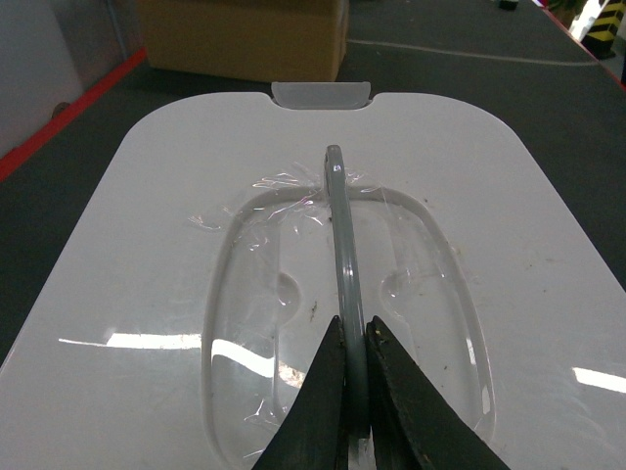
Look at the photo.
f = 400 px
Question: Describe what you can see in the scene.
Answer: Your dark gripper fingers are holding a long, thin grey stick over a smooth white surface with rounded corners. Beneath the stick is a rounded, see-through piece with some clear plastic film around it. Behind it there is a dark green floor with a brown cardboard box and a red stripe along the left side.

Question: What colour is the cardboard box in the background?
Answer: Brown

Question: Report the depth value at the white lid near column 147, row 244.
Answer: 6.3 inches

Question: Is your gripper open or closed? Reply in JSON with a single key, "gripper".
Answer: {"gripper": "closed"}

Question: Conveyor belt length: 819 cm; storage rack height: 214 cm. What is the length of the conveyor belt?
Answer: 819 cm

